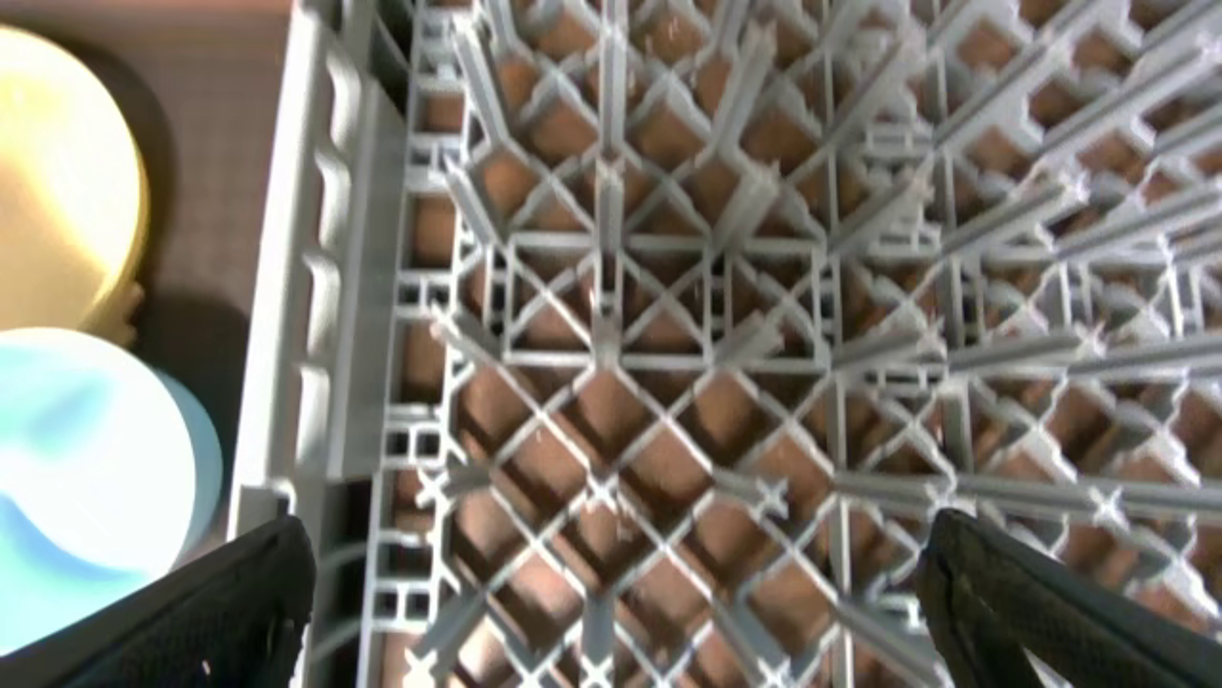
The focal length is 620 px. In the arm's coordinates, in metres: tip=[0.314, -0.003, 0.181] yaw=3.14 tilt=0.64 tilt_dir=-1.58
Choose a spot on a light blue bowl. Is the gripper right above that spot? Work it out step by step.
Light blue bowl: at (107, 436)
Spot straight below the gripper: (607, 504)
Error right in the image ≈ -0.229 m
Error up in the image ≈ 0.029 m
Image right, in the arm's axes = (cos(yaw), sin(yaw)) = (cos(3.14), sin(3.14)) = (-1.000, 0.002)
Image up, in the arm's axes = (-sin(yaw), cos(yaw)) = (-0.002, -1.000)
Move = error right · image right + error up · image up = -0.229 · (-1.000, 0.002) + 0.029 · (-0.002, -1.000) = (0.229, -0.029) m
Target = tip + move = (0.314, -0.003) + (0.229, -0.029) = (0.543, -0.032) m
Length of the move = √(0.229² + (-0.029)²) = 0.231 m
Lined up (within 0.02 m)? 0.231 ≥ 0.02, so no
